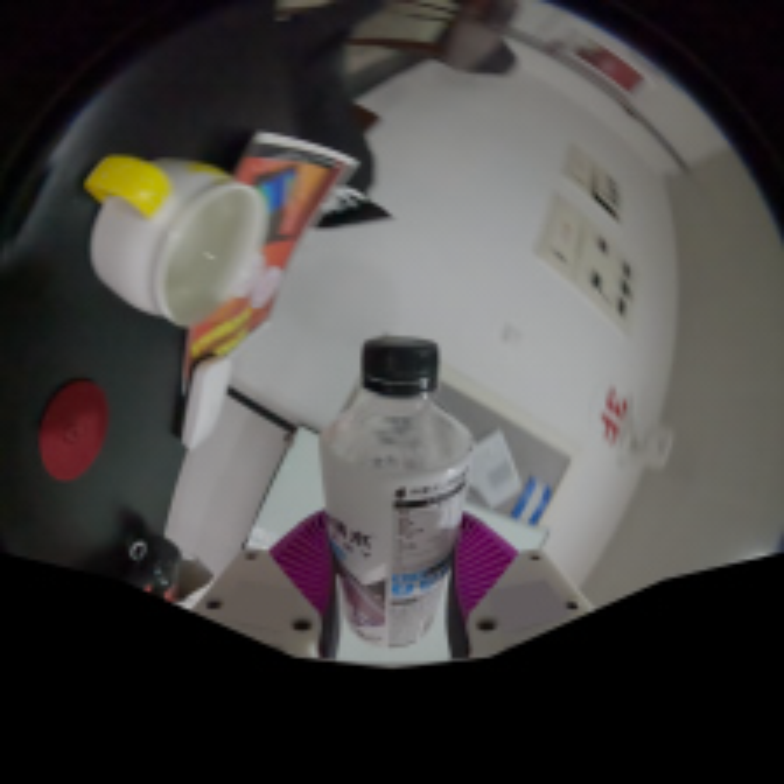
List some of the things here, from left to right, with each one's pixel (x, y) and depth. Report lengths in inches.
1. colorful book: [295, 180], 10.7 in
2. white power outlet: [607, 278], 50.8 in

